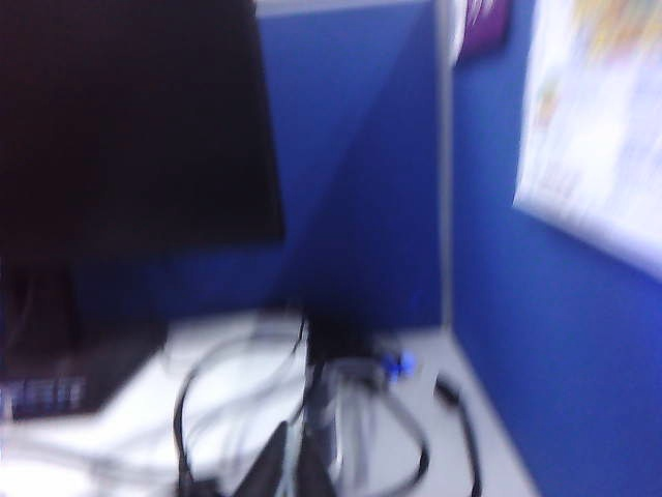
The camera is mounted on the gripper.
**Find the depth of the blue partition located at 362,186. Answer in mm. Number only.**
627

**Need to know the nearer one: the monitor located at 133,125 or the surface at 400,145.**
monitor located at 133,125

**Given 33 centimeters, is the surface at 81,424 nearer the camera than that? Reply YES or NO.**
NO.

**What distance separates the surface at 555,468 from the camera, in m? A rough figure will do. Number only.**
0.36

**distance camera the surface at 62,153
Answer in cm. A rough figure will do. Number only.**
46

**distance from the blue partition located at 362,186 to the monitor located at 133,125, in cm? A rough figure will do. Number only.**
29

